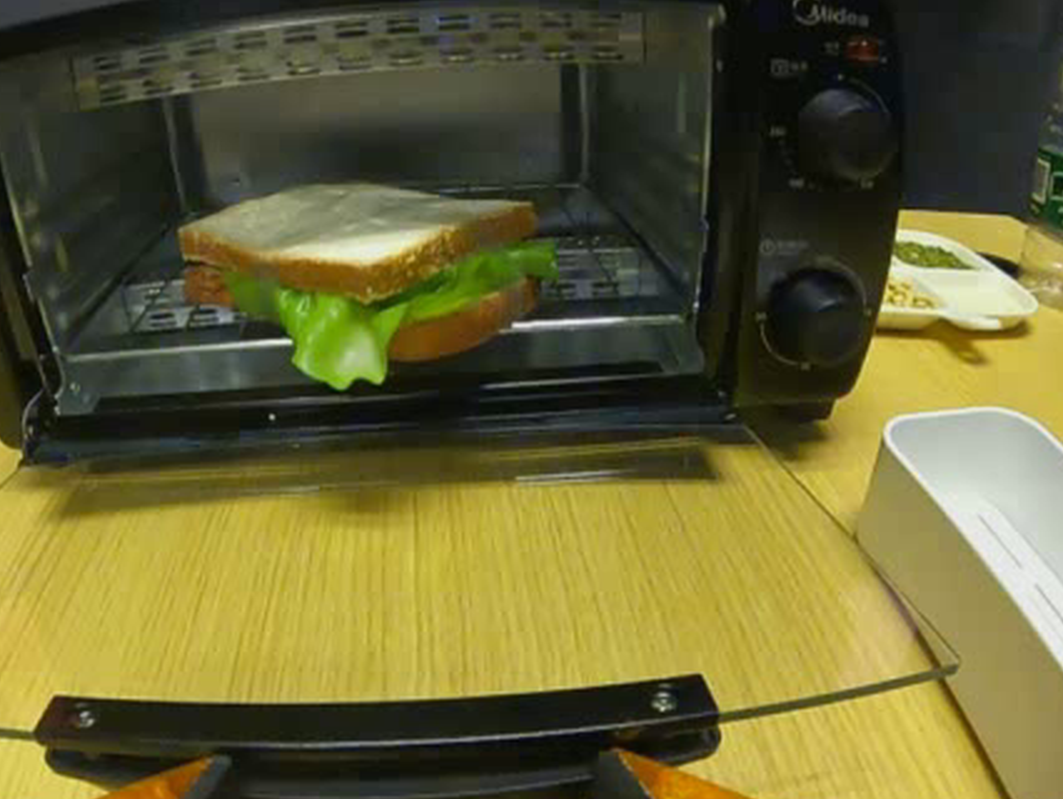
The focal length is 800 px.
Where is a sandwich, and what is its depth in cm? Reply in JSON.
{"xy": [390, 270], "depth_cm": 26.1}
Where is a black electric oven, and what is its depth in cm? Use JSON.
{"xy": [667, 103], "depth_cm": 28.7}
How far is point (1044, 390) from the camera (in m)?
0.33
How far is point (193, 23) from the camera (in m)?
0.21
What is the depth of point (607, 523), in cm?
27.7
